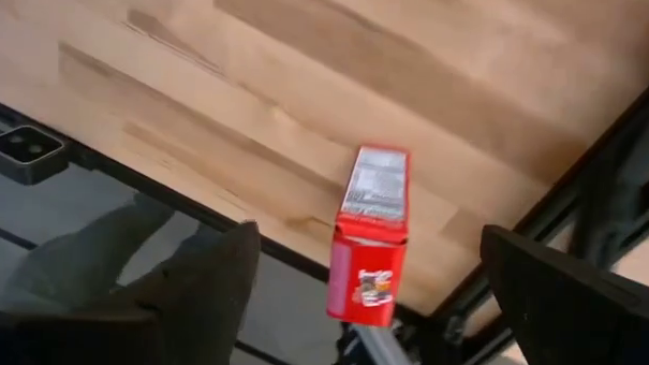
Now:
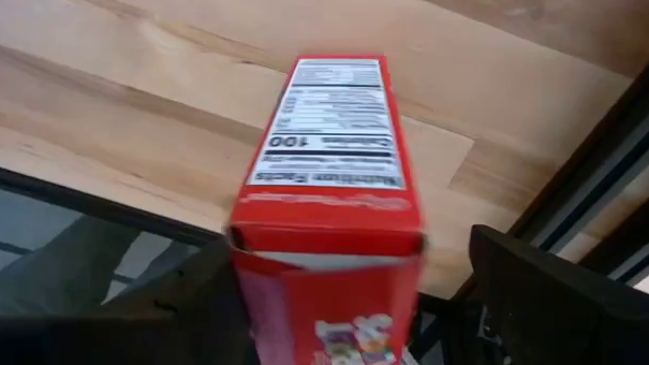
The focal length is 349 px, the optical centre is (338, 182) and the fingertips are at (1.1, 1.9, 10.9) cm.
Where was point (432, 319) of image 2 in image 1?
[414, 329]
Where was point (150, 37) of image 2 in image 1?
[277, 116]
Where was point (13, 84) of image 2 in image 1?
[175, 124]
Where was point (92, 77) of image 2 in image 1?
[231, 130]
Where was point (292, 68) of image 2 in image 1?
[357, 149]
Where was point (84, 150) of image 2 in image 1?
[201, 170]
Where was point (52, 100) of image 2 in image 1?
[196, 137]
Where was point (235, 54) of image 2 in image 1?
[325, 134]
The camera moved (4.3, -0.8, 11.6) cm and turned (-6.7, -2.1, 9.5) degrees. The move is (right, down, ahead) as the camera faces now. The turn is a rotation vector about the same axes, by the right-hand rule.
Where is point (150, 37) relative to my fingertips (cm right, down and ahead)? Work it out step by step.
In image 1: (277, 116)
Lens distortion: small
Without the rotation = (277, 116) rotated by (6.7, 2.1, -9.5) degrees = (275, 84)
Parallax in x = 275 - 150 = 125 px
Pixels from centre = 275 - 338 = -63 px
Depth = (focal length × move right - pixels from centre × move ahead) / parallax = (349 × 4.3 - (-63) × 11.6) / 125 = (1500.7 - (-730.8)) / 125 = 2231.5 / 125 = 17.9 cm
Right of the camera ≈ -9.8 cm
Down from the camera ≈ -7.5 cm
Offset = (right, down, depth) - fingertips = (-9.8, -7.5, 17.9) - (1.1, 1.9, 10.9) = (-10.9, -9.4, 7.0) cm
Between the fingers? no
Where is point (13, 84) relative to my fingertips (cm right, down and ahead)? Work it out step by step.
In image 1: (175, 124)
Lens distortion: small
Without the rotation = (175, 124) rotated by (6.7, 2.1, -9.5) degrees = (176, 110)
Parallax in x = 176 - 13 = 163 px
Pixels from centre = 176 - 338 = -162 px
Depth = (focal length × move right - pixels from centre × move ahead) / parallax = (349 × 4.3 - (-162) × 11.6) / 163 = (1500.7 - (-1879.2)) / 163 = 3379.9 / 163 = 20.7 cm
Right of the camera ≈ -19.6 cm
Down from the camera ≈ -5.9 cm
Offset = (right, down, depth) - fingertips = (-19.6, -5.9, 20.7) - (1.1, 1.9, 10.9) = (-20.7, -7.8, 9.8) cm
Between the fingers? no
